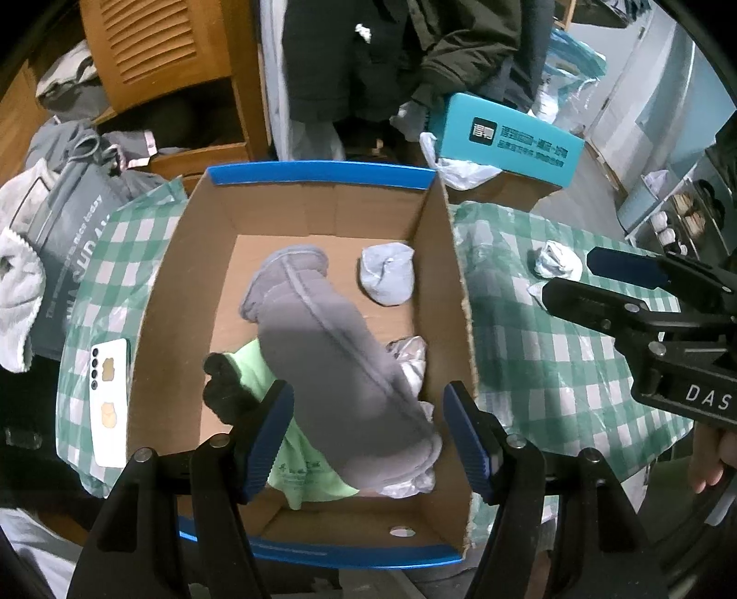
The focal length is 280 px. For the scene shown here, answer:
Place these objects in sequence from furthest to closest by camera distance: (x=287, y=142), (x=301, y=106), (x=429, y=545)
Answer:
(x=287, y=142) → (x=301, y=106) → (x=429, y=545)

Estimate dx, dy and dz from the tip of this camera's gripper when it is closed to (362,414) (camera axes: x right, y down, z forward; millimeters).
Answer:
(-3, 39, 59)

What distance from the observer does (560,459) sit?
6.4 cm

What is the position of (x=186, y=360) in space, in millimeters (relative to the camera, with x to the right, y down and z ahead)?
(-162, 45, 215)

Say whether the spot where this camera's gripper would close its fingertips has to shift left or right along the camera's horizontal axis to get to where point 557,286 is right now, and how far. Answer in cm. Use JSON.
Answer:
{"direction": "right", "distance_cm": 8.4}

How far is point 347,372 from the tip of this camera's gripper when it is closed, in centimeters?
7.1

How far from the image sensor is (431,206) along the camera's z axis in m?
0.244

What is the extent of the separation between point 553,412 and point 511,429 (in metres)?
0.075

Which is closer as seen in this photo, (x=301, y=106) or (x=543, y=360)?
(x=543, y=360)

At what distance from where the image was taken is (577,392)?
0.892 feet

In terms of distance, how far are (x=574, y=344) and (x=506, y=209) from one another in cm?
20.4

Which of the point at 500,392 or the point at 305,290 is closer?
the point at 305,290

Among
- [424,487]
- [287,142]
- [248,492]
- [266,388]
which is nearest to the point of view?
[248,492]

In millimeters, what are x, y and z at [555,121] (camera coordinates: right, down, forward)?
(411, -411, 408)

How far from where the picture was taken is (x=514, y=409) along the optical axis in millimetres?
246

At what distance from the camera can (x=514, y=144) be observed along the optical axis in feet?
1.400

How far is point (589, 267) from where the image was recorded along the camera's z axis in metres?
0.140

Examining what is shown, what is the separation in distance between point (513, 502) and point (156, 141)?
1.013m

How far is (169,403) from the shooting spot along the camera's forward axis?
18.1cm

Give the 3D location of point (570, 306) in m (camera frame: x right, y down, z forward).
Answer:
(0.088, -0.002, 0.099)

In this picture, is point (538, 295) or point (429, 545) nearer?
point (429, 545)

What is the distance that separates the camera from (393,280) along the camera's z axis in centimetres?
25.7

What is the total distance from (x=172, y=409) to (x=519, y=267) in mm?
401

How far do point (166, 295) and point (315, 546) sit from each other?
8.30 inches

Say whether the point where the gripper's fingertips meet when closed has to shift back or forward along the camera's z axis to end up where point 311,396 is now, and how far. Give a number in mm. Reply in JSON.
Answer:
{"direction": "forward", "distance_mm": 69}

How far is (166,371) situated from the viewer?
183mm

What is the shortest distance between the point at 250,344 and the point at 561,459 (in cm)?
25.6
